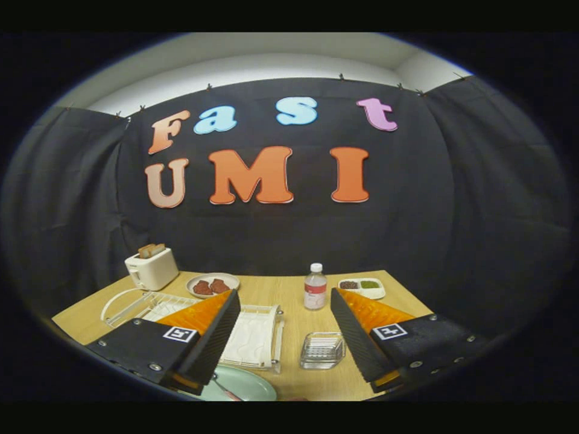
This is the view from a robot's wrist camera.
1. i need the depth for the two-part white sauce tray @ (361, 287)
0.595 m
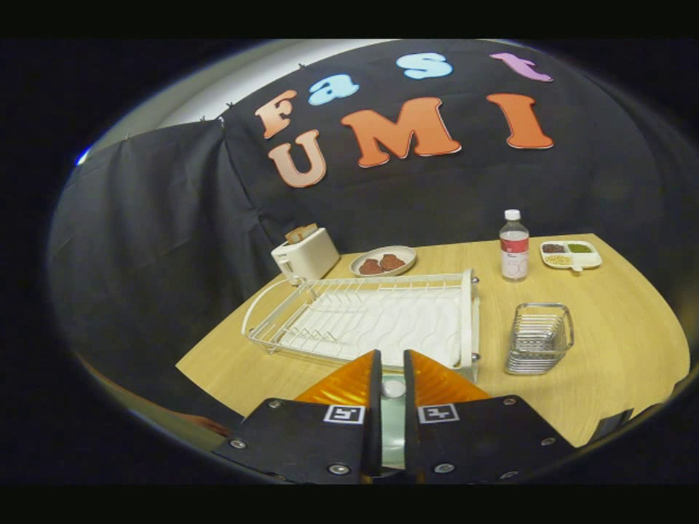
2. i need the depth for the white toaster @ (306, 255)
0.693 m
